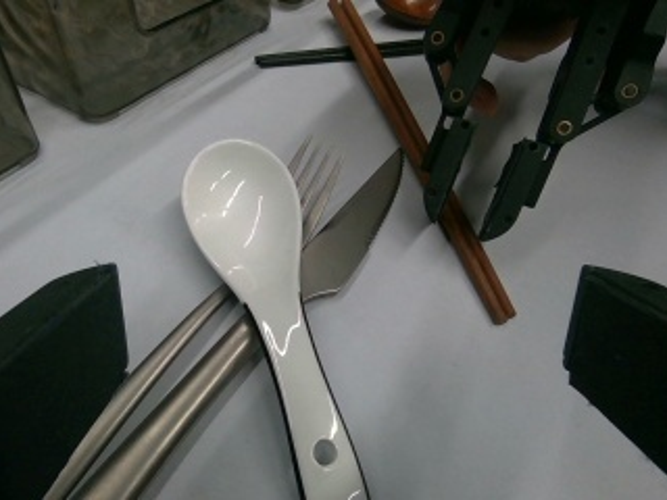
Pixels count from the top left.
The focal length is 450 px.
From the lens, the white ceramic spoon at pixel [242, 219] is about 6.4 inches away.
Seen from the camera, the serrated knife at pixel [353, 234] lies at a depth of 7.2 inches.
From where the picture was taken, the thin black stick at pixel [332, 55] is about 10.8 inches away.
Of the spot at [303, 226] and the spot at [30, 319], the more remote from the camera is the spot at [303, 226].
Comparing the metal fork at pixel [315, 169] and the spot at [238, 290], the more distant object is the metal fork at pixel [315, 169].
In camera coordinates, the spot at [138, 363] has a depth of 5.3 inches.
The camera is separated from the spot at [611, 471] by 5.4 inches.
